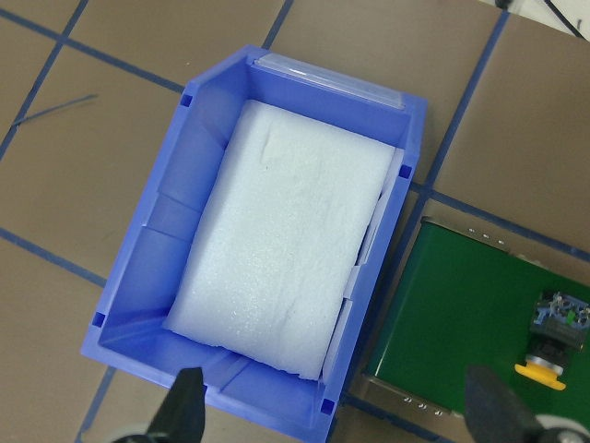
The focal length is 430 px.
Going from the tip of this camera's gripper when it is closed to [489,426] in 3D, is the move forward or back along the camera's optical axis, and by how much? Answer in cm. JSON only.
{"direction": "back", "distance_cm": 3.6}

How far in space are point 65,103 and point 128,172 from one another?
0.395 feet

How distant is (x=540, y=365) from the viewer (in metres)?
0.37

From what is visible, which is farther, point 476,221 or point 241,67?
point 476,221

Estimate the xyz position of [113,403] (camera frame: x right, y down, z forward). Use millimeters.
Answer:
(-199, 196, 463)

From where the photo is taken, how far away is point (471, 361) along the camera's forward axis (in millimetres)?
379

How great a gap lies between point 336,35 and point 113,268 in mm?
361

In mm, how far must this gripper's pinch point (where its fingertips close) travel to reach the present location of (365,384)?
315

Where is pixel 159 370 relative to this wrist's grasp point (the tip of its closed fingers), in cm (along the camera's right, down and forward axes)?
(-11.8, 5.5, 16.6)

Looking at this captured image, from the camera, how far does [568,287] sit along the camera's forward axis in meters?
0.38

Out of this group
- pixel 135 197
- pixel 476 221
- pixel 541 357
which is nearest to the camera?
pixel 541 357

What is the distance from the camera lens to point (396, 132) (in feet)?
1.44

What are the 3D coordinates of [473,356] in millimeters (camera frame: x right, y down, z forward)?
(156, 118, 379)

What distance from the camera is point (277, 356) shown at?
1.404 feet

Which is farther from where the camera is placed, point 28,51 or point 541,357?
point 28,51

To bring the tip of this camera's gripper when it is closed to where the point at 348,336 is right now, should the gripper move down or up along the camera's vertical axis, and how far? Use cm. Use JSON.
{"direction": "down", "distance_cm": 2.8}

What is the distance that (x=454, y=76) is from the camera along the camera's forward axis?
1.606 ft

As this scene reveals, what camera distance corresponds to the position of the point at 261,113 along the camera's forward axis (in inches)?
18.45

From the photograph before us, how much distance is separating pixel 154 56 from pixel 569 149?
490 mm

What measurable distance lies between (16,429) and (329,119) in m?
0.48

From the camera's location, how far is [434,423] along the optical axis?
0.44 metres

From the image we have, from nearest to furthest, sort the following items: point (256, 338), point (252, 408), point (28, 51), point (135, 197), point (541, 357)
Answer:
point (252, 408)
point (541, 357)
point (256, 338)
point (135, 197)
point (28, 51)

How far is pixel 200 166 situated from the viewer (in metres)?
0.42

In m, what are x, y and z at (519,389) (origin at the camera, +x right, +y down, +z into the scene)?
(0.194, 0.145, 0.374)

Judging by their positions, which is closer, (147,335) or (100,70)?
(147,335)

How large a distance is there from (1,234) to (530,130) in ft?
2.02

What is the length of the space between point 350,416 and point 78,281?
1.097ft
